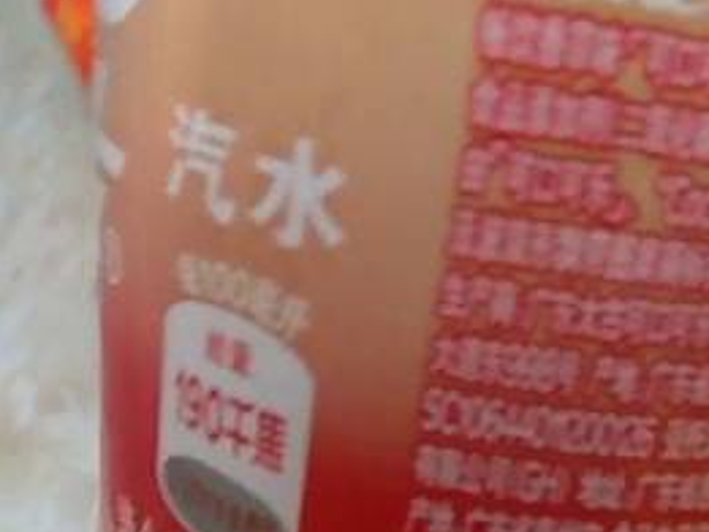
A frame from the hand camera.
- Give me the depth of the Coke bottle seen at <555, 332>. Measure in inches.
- Roughly 2.1 in.
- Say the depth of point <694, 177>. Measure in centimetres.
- Roughly 5.1 cm.
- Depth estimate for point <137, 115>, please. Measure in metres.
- Roughly 0.063 m.
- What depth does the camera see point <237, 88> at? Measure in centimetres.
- Roughly 5.6 cm.
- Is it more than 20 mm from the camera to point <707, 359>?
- Yep.
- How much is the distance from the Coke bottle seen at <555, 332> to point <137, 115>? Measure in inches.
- Roughly 1.1 in.
